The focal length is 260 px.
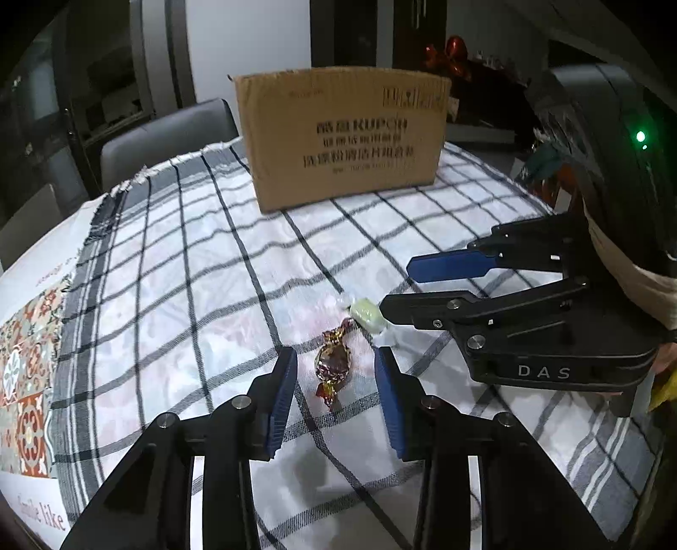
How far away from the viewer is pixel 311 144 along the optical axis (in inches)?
8.98

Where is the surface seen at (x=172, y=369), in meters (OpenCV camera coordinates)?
(-0.120, 0.060, 0.157)

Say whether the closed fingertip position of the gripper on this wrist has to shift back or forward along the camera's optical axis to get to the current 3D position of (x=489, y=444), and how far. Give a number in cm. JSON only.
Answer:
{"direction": "back", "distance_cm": 7.0}

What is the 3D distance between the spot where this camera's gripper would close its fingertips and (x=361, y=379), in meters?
0.039

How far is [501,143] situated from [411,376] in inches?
145.25

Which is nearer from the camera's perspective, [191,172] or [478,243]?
[478,243]

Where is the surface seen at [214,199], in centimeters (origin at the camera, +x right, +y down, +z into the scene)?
(-16.2, -11.8, 30.7)

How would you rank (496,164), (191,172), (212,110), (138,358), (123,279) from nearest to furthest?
(138,358)
(123,279)
(191,172)
(212,110)
(496,164)

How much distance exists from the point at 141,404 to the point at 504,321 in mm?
225

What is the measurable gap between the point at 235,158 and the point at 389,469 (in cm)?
48.9

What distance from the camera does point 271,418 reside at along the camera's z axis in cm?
7.5

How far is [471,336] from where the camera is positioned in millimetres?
91

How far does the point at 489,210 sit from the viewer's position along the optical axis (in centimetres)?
28.9

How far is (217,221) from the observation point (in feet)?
0.887

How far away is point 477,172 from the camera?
0.368 metres

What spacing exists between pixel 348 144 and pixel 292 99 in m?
0.077

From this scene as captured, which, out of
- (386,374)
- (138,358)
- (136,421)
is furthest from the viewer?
(138,358)

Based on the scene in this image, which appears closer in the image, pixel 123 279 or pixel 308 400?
pixel 308 400

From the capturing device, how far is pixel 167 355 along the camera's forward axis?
0.539 ft

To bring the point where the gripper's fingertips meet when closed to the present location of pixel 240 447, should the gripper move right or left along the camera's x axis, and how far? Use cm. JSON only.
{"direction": "left", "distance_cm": 2.7}

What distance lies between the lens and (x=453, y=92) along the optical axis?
188.8 centimetres

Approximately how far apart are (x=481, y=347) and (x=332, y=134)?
9.11 inches

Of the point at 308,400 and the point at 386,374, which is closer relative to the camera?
the point at 386,374

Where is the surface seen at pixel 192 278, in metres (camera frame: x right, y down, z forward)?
(-0.132, -0.009, 0.214)

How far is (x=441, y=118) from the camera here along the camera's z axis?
24.3 centimetres

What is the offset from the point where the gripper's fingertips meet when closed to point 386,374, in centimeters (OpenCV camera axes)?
(2.1, 0.0, -3.2)

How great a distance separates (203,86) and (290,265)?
1.243m
